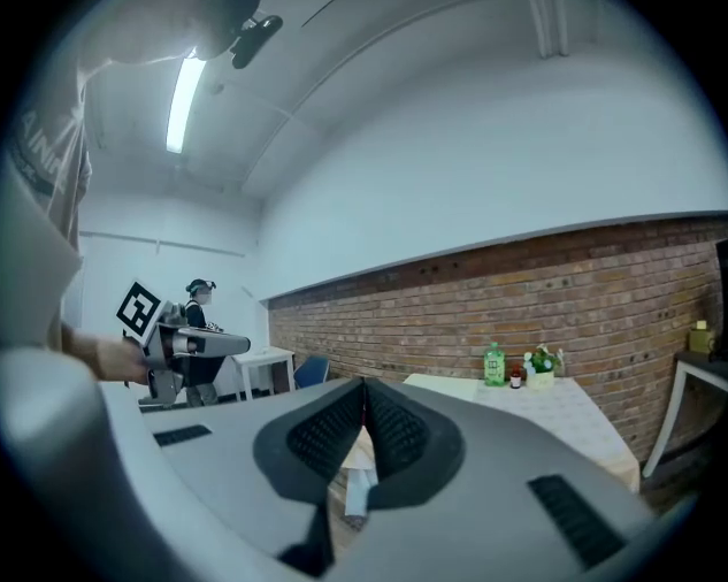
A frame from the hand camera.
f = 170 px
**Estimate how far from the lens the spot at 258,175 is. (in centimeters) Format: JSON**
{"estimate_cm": 202.2}

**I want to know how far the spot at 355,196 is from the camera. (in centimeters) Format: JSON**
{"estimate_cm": 119.6}

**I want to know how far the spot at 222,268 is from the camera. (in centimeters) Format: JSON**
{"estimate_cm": 211.0}

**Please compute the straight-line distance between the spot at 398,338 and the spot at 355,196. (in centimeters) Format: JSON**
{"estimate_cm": 105.7}

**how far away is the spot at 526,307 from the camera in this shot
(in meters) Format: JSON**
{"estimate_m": 0.640}

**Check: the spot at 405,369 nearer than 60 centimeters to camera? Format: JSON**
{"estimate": false}

